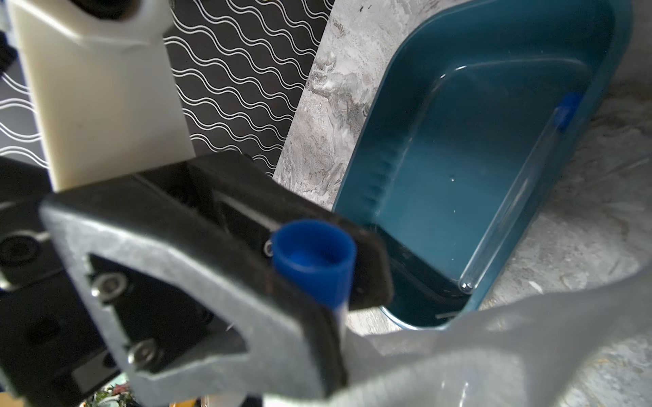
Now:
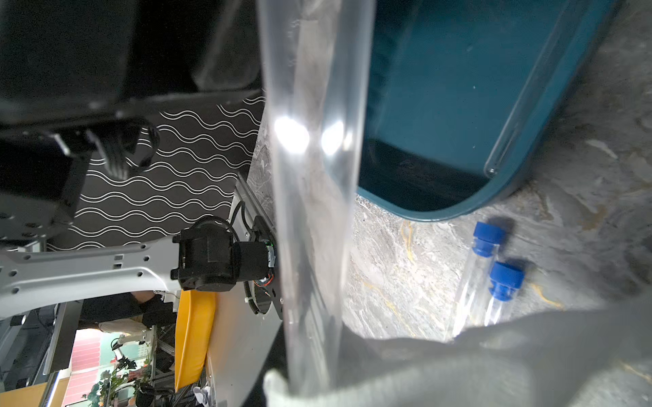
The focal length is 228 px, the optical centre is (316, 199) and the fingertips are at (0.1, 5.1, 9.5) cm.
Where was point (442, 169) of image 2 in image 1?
[425, 267]
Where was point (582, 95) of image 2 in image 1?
[527, 245]
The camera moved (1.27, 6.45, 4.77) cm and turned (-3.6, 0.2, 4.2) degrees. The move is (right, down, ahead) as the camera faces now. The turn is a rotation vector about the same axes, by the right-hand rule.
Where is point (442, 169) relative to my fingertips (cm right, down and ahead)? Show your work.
Match in image 1: (425, 267)
Lens distortion: small, but non-square pixels can throw off triangulation
Depth ≈ 18.3 cm
Right of the camera = (x - centre x) * depth / focal length = (442 - 316) * 18.3 / 228 = 10.1 cm
Down from the camera = (y - centre y) * depth / focal length = (169 - 199) * 18.3 / 228 = -2.4 cm
From the fingertips = (right, down, depth) - fingertips = (10.1, -2.4, 18.3) - (0.1, 5.1, 9.5) = (10.0, -7.5, 8.8) cm
Between the fingers? no
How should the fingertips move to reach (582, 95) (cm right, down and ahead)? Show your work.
Match in image 1: (527, 245)
Lens distortion: small, but non-square pixels can throw off triangulation
Depth ≈ 12.7 cm
Right of the camera ≈ 14.9 cm
Down from the camera ≈ -5.4 cm
From the fingertips = (right, down, depth) - fingertips = (14.9, -5.4, 12.7) - (0.1, 5.1, 9.5) = (14.8, -10.5, 3.2) cm
Between the fingers? no
